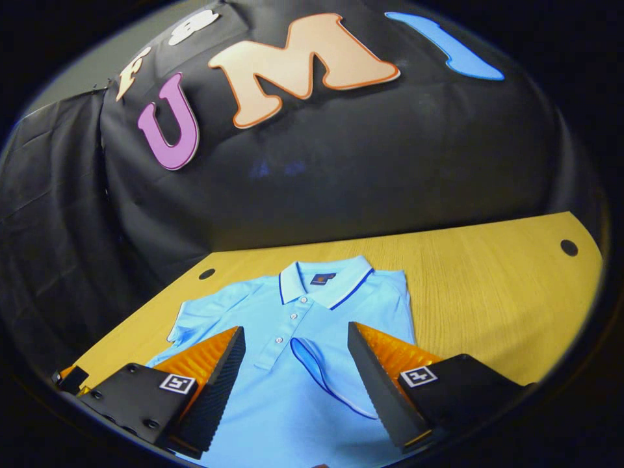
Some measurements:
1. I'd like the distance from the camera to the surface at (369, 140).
roughly 338 mm
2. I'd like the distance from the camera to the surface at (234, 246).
roughly 591 mm
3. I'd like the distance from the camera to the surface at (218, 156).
roughly 430 mm
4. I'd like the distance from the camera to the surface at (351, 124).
roughly 329 mm
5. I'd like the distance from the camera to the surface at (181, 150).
roughly 433 mm
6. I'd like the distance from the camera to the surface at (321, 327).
roughly 249 mm
